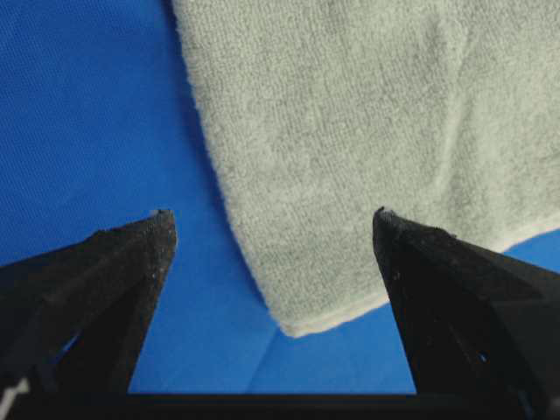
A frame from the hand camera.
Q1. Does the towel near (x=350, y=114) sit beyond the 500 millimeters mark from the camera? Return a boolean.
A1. false

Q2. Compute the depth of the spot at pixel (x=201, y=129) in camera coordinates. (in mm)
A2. 252 millimeters.

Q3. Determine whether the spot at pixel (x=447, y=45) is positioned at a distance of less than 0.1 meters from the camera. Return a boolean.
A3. false

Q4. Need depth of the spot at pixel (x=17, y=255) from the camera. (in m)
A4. The depth is 0.25 meters.

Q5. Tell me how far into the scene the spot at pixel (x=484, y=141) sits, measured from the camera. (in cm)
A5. I'd estimate 26 centimeters.

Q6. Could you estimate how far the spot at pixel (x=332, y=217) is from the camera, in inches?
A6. The camera is 10 inches from the spot at pixel (x=332, y=217).

